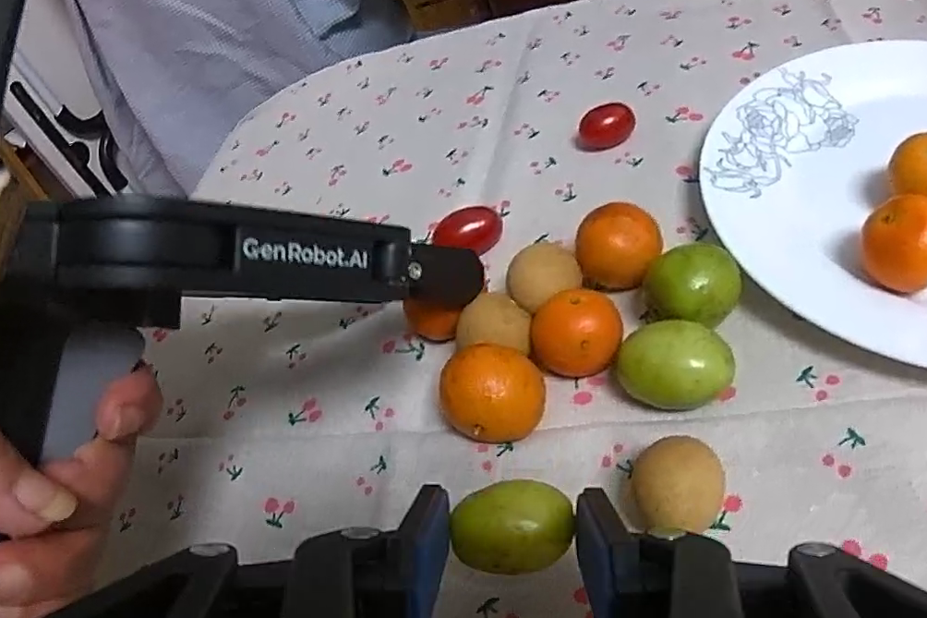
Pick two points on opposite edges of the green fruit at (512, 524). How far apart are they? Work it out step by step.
True span ~ 2.1 cm
Edge pixels: (512, 479), (512, 575)
Span in pixels = 575 - 479 = 96 px
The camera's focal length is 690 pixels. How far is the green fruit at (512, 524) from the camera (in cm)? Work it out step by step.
Distance = focal length * true span / span in pixels = 690 * 2.1 / 96 = 15.1 cm
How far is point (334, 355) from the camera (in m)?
0.28
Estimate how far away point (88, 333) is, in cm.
15.7
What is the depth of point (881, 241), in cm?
19.7
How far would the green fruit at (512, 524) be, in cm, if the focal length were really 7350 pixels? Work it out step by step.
Distance = focal length * true span / span in pixels = 7350 * 2.1 / 96 = 160.8 cm
